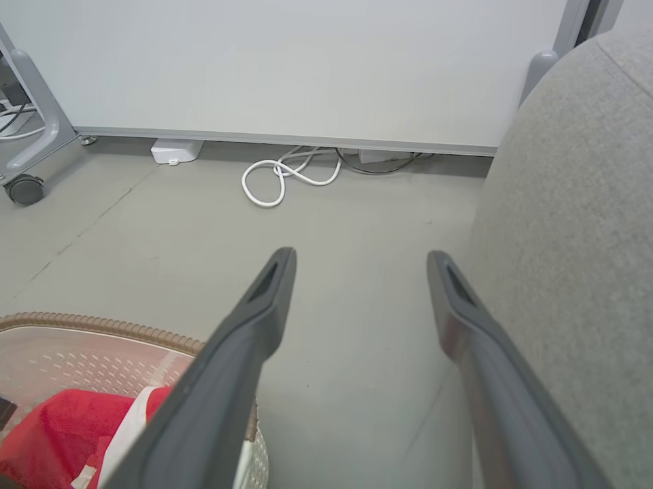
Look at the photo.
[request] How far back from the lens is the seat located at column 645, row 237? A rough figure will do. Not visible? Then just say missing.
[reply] Measured from the camera, the seat located at column 645, row 237 is 100 mm away.
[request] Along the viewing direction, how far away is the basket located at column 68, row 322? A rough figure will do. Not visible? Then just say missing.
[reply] From the viewpoint of this photo, the basket located at column 68, row 322 is 300 mm away.
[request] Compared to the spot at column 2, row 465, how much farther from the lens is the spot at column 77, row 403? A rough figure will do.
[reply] The spot at column 77, row 403 is farther from the camera than the spot at column 2, row 465 by 54 mm.
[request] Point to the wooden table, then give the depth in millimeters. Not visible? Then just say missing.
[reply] missing
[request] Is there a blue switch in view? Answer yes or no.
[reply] No.
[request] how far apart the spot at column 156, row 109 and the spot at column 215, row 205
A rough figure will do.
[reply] In the real scene, the spot at column 156, row 109 and the spot at column 215, row 205 are separated by 242 mm, point to point.
